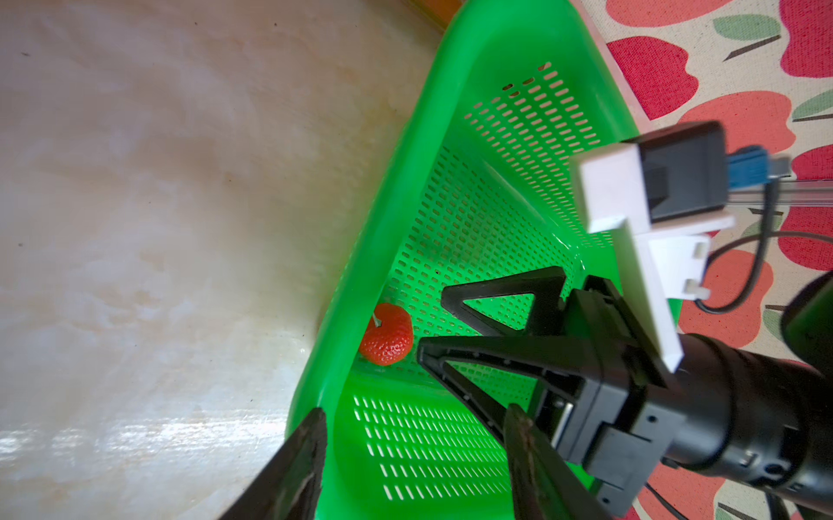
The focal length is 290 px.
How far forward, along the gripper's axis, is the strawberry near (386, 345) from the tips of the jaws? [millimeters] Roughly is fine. approx. 85 millimetres
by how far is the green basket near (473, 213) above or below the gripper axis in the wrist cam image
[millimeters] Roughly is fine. 3 millimetres up
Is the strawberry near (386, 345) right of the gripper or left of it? left
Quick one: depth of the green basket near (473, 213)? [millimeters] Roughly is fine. approx. 256 millimetres
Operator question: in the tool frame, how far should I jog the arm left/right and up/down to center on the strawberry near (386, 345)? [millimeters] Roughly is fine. 17 millimetres left, then 49 millimetres down
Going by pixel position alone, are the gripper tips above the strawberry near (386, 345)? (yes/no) no
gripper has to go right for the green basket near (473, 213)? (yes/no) yes
